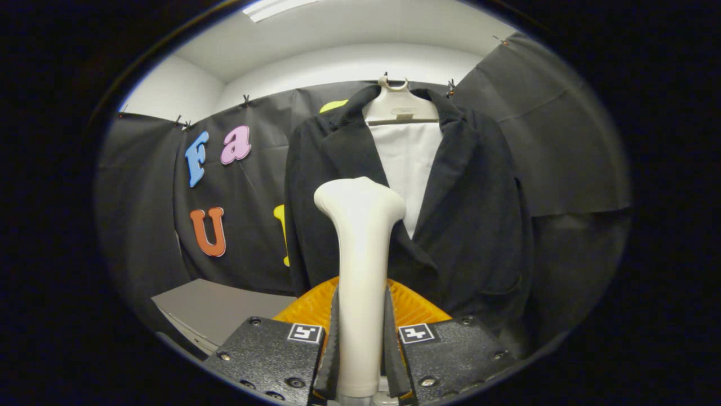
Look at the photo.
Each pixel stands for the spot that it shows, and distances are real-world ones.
straight-line distance point column 395, row 191 to point column 467, row 233:
114 mm
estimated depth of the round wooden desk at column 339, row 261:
Not in this picture
closer: point column 298, row 311 or point column 403, row 192:
Point column 298, row 311
pixel of the jacket:
column 474, row 225
